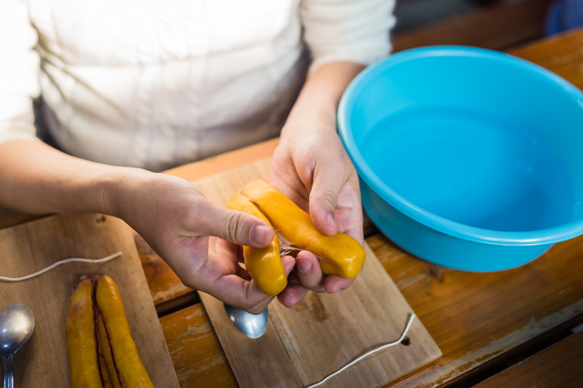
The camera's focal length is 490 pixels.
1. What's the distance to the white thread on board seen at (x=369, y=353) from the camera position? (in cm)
38.5 centimeters
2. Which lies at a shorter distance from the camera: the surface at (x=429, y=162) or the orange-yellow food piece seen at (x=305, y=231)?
the orange-yellow food piece seen at (x=305, y=231)
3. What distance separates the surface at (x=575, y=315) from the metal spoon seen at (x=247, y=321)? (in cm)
27.5 centimeters
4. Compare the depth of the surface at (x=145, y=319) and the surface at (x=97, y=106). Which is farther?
the surface at (x=97, y=106)
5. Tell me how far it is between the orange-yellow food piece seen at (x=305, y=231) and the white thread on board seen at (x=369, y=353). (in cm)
10.8 centimeters
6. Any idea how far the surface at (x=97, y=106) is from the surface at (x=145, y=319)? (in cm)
23.0 centimeters
